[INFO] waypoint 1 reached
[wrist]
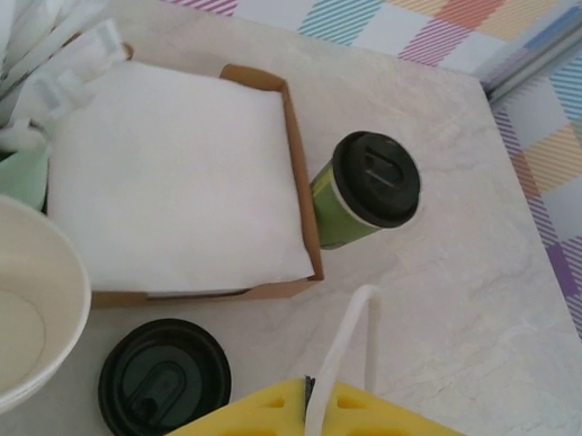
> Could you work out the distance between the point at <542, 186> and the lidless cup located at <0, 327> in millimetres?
I'd say 781 mm.
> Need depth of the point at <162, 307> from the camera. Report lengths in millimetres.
Around 353 mm.
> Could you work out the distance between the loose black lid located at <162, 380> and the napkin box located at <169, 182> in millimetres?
152 mm
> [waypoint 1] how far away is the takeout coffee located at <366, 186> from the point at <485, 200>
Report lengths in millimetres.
About 365 mm.
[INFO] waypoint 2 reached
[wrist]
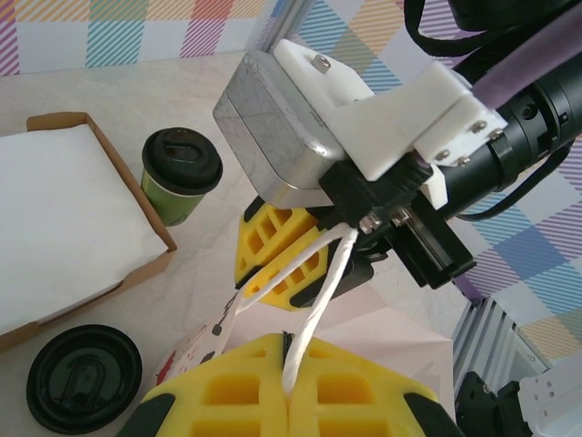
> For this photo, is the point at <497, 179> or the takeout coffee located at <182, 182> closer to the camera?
The point at <497, 179> sits closer.
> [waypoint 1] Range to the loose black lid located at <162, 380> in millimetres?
That's 316 mm.
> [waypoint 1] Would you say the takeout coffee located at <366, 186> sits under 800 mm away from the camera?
yes
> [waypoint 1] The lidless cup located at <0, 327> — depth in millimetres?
Its depth is about 257 mm.
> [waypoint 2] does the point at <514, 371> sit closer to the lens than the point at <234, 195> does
no
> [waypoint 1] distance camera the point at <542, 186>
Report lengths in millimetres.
I'd estimate 742 mm.
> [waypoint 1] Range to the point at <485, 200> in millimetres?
It's about 634 mm away.
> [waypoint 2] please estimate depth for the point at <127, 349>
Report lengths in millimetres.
Approximately 343 mm.
